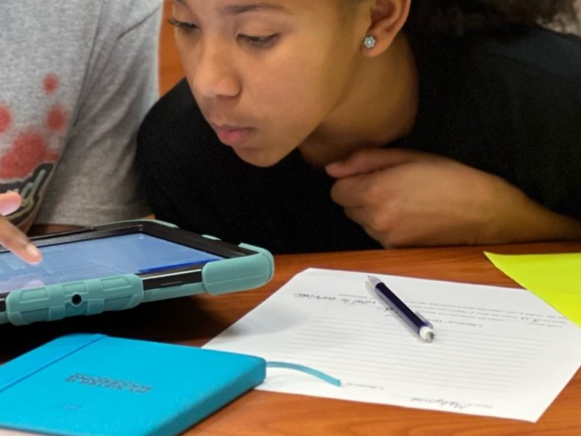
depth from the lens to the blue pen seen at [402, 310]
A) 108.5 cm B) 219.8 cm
A
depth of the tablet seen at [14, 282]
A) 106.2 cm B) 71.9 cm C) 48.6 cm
A
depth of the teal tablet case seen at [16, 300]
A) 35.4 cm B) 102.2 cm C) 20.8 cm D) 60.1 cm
B
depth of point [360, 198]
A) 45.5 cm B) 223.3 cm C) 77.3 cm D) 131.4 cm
D
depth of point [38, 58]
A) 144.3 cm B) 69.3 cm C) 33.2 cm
A
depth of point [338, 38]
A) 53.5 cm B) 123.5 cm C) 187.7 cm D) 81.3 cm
B
